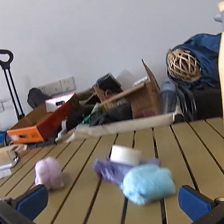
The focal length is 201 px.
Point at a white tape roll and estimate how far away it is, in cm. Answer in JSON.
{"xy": [125, 154], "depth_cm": 38.8}
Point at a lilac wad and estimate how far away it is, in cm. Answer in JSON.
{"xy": [49, 173], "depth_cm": 38.8}
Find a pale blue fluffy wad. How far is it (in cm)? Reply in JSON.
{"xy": [148, 183], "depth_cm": 30.1}
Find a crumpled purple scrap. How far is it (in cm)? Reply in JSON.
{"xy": [111, 170], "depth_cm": 39.9}
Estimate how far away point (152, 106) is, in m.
0.800
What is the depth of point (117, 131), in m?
0.719
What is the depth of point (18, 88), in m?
1.265
